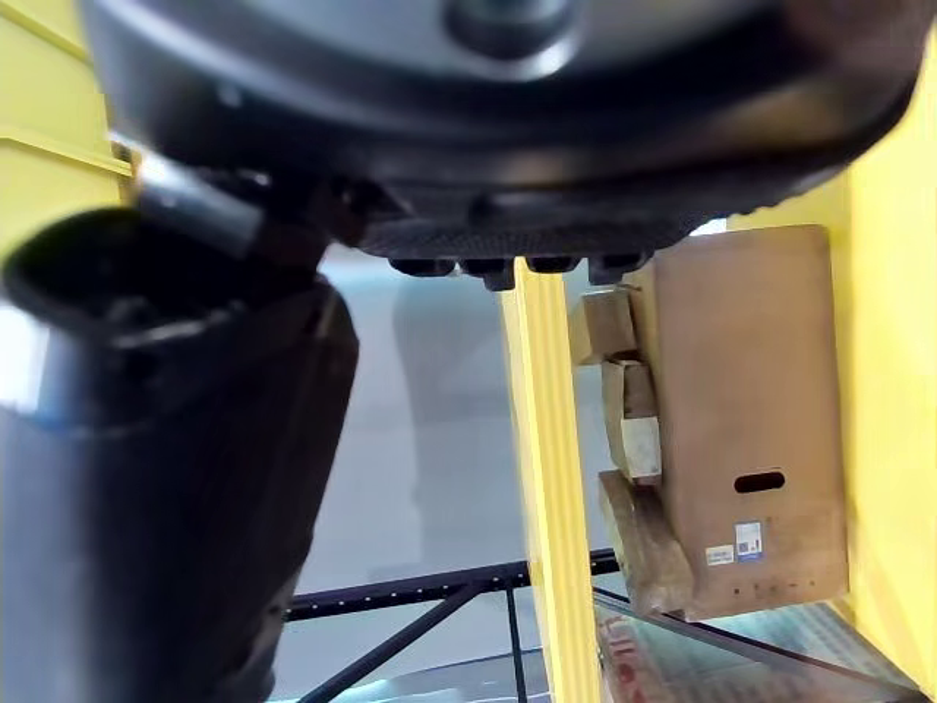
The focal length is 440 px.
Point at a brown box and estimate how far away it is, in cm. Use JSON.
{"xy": [734, 308], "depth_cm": 68.7}
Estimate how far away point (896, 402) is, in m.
0.58
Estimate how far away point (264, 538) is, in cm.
6.7
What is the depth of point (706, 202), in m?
0.06
